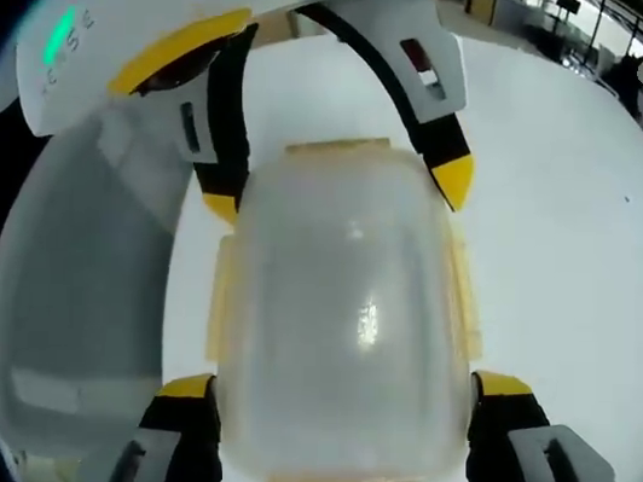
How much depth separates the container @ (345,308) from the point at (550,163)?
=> Depth difference is 114 millimetres.
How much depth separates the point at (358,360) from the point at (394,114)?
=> Depth difference is 179 millimetres.
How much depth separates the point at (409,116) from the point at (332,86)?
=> Depth difference is 218 millimetres.
